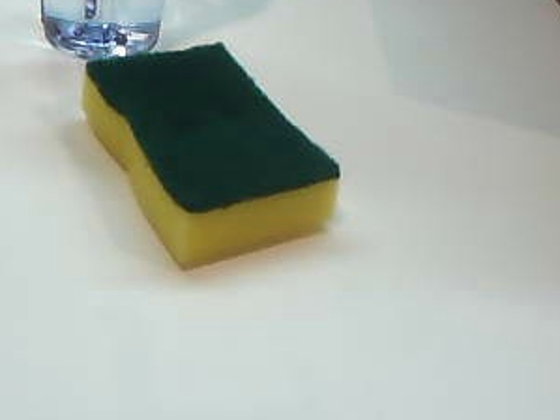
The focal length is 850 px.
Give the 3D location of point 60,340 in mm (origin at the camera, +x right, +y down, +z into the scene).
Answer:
(-74, 44, 283)

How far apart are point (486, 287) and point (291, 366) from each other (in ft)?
0.300

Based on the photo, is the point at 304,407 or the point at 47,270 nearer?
the point at 304,407

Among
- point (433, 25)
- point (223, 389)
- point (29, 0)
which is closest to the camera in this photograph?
point (223, 389)

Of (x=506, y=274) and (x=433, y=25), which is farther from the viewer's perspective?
(x=433, y=25)

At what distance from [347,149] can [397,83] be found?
0.071m

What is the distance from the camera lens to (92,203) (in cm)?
33.7

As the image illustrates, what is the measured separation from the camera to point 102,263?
0.313 metres

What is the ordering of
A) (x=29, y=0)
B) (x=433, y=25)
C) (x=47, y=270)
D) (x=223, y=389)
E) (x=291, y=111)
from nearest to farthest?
1. (x=223, y=389)
2. (x=47, y=270)
3. (x=291, y=111)
4. (x=29, y=0)
5. (x=433, y=25)

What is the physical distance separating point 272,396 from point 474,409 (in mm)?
67

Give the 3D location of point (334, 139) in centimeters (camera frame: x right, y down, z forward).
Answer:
(2.5, -3.3, 39.9)

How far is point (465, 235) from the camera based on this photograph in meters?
0.362

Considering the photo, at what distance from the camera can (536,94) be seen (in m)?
0.459

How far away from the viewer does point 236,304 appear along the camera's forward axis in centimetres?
31.0

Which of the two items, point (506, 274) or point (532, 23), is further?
point (532, 23)

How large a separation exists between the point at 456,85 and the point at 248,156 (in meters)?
0.166

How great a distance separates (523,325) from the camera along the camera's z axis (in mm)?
328

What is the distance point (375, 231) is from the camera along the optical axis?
13.95 inches

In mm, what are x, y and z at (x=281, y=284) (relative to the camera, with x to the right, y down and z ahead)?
(1, 28, 322)

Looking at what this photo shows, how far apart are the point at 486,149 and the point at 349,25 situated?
0.120 meters

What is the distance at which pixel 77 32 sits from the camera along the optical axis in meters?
0.408

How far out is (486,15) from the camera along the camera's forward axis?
521 mm

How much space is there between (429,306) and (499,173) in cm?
9.9
